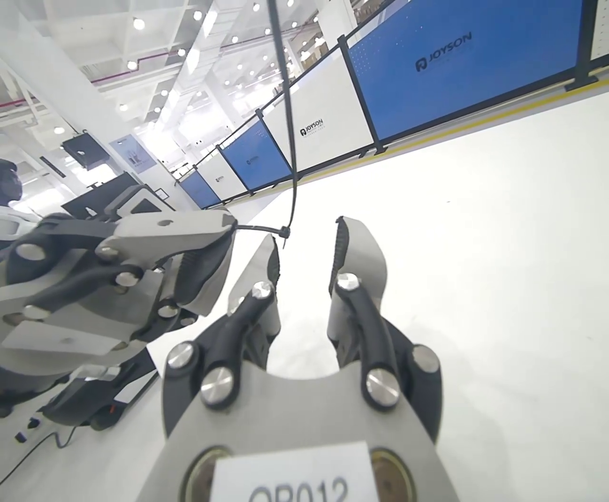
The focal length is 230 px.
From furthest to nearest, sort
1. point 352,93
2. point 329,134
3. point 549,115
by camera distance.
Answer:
1. point 329,134
2. point 352,93
3. point 549,115

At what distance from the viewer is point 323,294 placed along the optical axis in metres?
0.275

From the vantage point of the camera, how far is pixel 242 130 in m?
3.159

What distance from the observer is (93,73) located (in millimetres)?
5617

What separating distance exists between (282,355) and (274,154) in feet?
10.777

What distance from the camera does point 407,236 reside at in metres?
0.279

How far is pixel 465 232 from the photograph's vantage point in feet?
0.781

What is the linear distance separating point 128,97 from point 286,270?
29.926ft

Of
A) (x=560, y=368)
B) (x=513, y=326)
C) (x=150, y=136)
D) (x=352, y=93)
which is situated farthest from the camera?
(x=150, y=136)

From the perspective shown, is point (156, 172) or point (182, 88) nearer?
point (156, 172)

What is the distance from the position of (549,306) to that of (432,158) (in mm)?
332

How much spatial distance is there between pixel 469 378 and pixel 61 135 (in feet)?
22.708

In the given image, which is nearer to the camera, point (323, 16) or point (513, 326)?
point (513, 326)

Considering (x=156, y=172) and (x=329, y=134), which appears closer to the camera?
(x=329, y=134)

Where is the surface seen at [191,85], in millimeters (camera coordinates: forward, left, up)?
(6869, 3801, 4967)

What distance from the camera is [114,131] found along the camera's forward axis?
12.959 ft

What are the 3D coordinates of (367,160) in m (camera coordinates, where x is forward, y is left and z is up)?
(2.379, -0.653, 0.872)

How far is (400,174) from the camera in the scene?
0.420 metres

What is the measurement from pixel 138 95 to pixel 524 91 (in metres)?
8.991

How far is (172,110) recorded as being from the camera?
6.891 metres

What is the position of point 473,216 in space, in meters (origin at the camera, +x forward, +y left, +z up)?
(0.250, -0.190, 0.026)

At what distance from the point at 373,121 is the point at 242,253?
92.47 inches

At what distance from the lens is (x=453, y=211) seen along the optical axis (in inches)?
10.70
